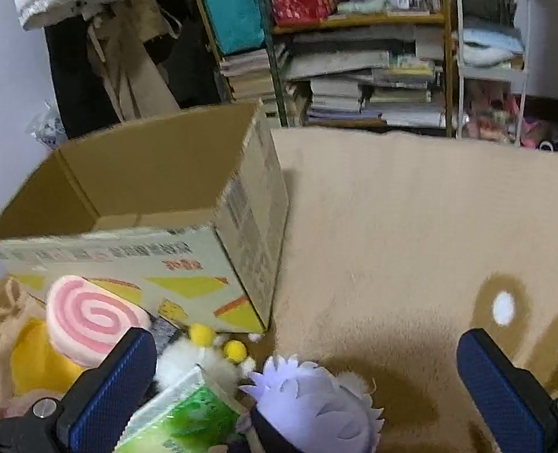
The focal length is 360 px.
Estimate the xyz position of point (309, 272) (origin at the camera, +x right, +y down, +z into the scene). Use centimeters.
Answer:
(2.5, 3.7, 28.7)

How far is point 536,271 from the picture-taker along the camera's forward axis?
22.5 cm

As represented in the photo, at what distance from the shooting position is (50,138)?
99.2 centimetres

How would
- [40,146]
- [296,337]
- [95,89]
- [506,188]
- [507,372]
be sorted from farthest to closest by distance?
[40,146], [95,89], [506,188], [296,337], [507,372]

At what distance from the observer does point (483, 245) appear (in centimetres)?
25.9

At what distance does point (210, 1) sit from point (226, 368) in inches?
36.97

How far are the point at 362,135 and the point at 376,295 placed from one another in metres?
0.24

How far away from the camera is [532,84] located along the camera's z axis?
95.3 cm

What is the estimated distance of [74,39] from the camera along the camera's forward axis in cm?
81.8

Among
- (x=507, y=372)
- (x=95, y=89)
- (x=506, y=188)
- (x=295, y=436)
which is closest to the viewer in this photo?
(x=507, y=372)

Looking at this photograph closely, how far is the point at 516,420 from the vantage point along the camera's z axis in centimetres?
6.0

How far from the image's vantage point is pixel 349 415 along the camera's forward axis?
0.16m

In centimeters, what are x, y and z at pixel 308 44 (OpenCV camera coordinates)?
(8.1, -54.2, 96.7)

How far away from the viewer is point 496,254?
0.815ft

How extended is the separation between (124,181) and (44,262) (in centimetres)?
14.7

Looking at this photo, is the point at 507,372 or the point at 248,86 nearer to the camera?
the point at 507,372

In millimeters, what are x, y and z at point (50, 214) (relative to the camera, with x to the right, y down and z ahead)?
(-247, -13, 329)

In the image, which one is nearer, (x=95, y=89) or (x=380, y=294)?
(x=380, y=294)

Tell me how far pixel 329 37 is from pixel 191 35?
0.47 m

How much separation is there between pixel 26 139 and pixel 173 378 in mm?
1211

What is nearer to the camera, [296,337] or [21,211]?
[296,337]

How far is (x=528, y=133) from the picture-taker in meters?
0.92

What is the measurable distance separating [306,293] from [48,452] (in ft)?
0.77
